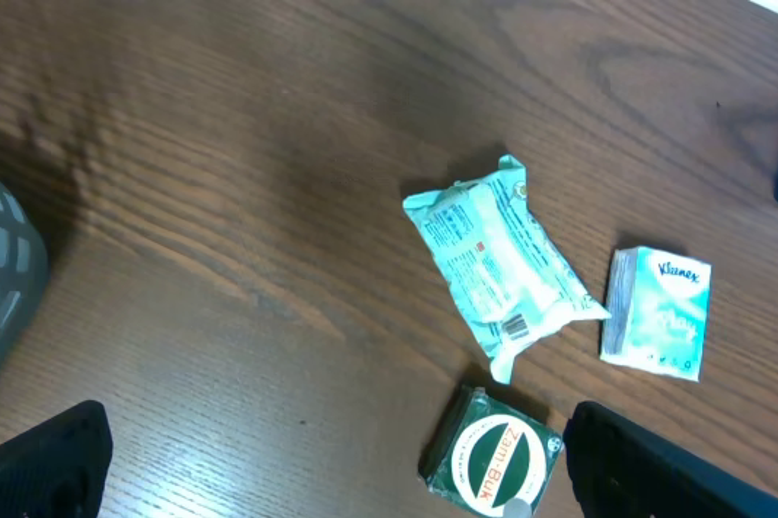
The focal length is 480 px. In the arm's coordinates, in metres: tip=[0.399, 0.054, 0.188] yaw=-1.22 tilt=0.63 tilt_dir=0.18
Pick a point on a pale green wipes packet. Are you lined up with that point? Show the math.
Pale green wipes packet: pixel (520, 296)
Where the gripper would land if lowered straight down: (293, 370)
Error right in the image ≈ 0.128 m
Error up in the image ≈ 0.045 m
Image right, in the arm's axes = (cos(yaw), sin(yaw)) = (cos(-1.22), sin(-1.22)) = (0.344, -0.939)
Image up, in the arm's axes = (-sin(yaw), cos(yaw)) = (0.939, 0.344)
Move = error right × image right + error up × image up = 0.128 × (0.344, -0.939) + 0.045 × (0.939, 0.344) = (0.086, -0.105) m
Goal = tip + move = (0.399, 0.054) + (0.086, -0.105) = (0.485, -0.051) m
Length of the move = √(0.086² + (-0.105)²) = 0.136 m
Lined up (within 0.02 m)? 0.136 ≥ 0.02, so no
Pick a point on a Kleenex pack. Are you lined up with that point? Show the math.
Kleenex pack: pixel (659, 281)
Where the gripper would land if lowered straight down: (293, 370)
Error right in the image ≈ 0.221 m
Error up in the image ≈ 0.056 m
Image right, in the arm's axes = (cos(yaw), sin(yaw)) = (cos(-1.22), sin(-1.22)) = (0.344, -0.939)
Image up, in the arm's axes = (-sin(yaw), cos(yaw)) = (0.939, 0.344)
Move = error right × image right + error up × image up = 0.221 × (0.344, -0.939) + 0.056 × (0.939, 0.344) = (0.129, -0.188) m
Goal = tip + move = (0.399, 0.054) + (0.129, -0.188) = (0.528, -0.134) m
Length of the move = √(0.129² + (-0.188)²) = 0.228 m
Lined up (within 0.02 m)? 0.228 ≥ 0.02, so no
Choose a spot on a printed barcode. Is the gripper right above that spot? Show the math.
Printed barcode: pixel (516, 328)
Where the gripper would land if lowered straight down: (293, 370)
Error right in the image ≈ 0.126 m
Error up in the image ≈ 0.026 m
Image right, in the arm's axes = (cos(yaw), sin(yaw)) = (cos(-1.22), sin(-1.22)) = (0.344, -0.939)
Image up, in the arm's axes = (-sin(yaw), cos(yaw)) = (0.939, 0.344)
Move = error right × image right + error up × image up = 0.126 × (0.344, -0.939) + 0.026 × (0.939, 0.344) = (0.068, -0.109) m
Goal = tip + move = (0.399, 0.054) + (0.068, -0.109) = (0.467, -0.055) m
Length of the move = √(0.068² + (-0.109)²) = 0.128 m
Lined up (within 0.02 m)? 0.128 ≥ 0.02, so no
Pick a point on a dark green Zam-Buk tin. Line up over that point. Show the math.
Dark green Zam-Buk tin: pixel (494, 450)
Where the gripper would land if lowered straight down: (293, 370)
Error right in the image ≈ 0.114 m
Error up in the image ≈ -0.043 m
Image right, in the arm's axes = (cos(yaw), sin(yaw)) = (cos(-1.22), sin(-1.22)) = (0.344, -0.939)
Image up, in the arm's axes = (-sin(yaw), cos(yaw)) = (0.939, 0.344)
Move = error right × image right + error up × image up = 0.114 × (0.344, -0.939) + (-0.043) × (0.939, 0.344) = (-0.001, -0.122) m
Goal = tip + move = (0.399, 0.054) + (-0.001, -0.122) = (0.398, -0.068) m
Length of the move = √((-0.001)² + (-0.122)²) = 0.122 m
Lined up already (within 0.02 m)? 0.122 ≥ 0.02, so no
